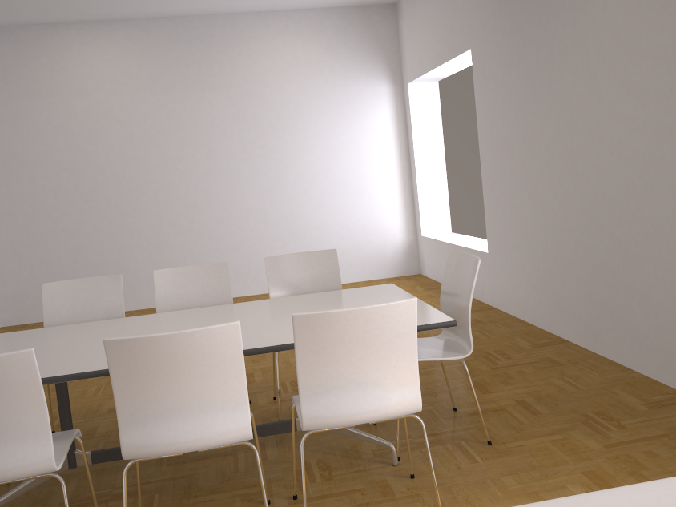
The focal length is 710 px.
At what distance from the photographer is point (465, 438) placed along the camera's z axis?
3675 millimetres

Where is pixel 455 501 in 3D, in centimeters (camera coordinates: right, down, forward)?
(49, 104, 301)

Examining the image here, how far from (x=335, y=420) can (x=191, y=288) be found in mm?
2071

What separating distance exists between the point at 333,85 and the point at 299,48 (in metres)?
0.62

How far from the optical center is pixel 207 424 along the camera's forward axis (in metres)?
2.64

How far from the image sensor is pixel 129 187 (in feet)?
28.4

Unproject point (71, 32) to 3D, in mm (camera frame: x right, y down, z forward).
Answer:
(-3144, -2612, 8376)

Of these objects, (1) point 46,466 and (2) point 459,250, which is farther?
(2) point 459,250

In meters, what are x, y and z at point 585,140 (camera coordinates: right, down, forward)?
(1.66, -0.76, 4.69)

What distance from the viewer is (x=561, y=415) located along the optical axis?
3849mm

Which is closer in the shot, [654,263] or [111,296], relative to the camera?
[654,263]

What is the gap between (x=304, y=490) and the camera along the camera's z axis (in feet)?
9.04

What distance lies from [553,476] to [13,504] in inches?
99.6

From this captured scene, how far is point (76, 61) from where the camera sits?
27.6 feet

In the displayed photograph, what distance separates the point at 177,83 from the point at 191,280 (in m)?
4.77

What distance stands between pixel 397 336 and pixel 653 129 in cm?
223

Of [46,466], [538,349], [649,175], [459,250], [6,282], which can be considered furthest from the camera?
[6,282]

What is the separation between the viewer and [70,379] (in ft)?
9.53

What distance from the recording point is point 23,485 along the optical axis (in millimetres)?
3327

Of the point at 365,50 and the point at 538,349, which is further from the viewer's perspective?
the point at 365,50

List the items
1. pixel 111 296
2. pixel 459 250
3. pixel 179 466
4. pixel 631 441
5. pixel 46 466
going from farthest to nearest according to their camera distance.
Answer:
pixel 459 250 > pixel 111 296 > pixel 179 466 > pixel 631 441 > pixel 46 466

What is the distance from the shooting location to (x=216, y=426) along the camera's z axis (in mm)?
2645

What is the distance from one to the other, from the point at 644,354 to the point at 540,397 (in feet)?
2.45
